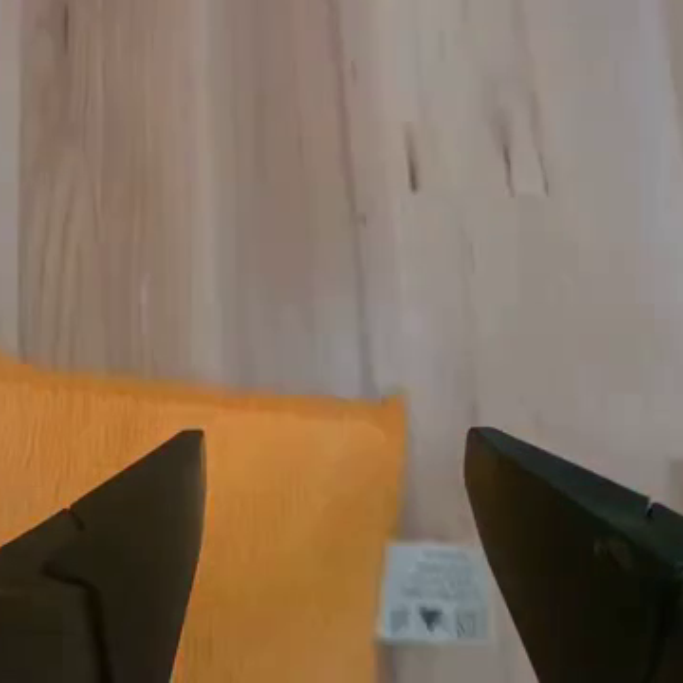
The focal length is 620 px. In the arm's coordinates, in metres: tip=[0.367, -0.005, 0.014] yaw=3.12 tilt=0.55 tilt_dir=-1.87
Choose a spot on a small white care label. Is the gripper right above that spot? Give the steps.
Small white care label: at (427, 589)
Where the gripper would land: (302, 451)
Gap right in the image ≈ 0.030 m
Gap up in the image ≈ -0.030 m
Image right, in the arm's axes = (cos(yaw), sin(yaw)) = (cos(3.12), sin(3.12)) = (-1.000, 0.022)
Image up, in the arm's axes = (-sin(yaw), cos(yaw)) = (-0.022, -1.000)
Move = gap right × image right + gap up × image up = 0.030 × (-1.000, 0.022) + (-0.030) × (-0.022, -1.000) = (-0.029, 0.031) m
New position = tip + move = (0.367, -0.005) + (-0.029, 0.031) = (0.338, 0.026) m
Length of the move = √((-0.029)² + 0.031²) = 0.042 m
Lined up (within 0.02 m)? 0.042 ≥ 0.02, so no
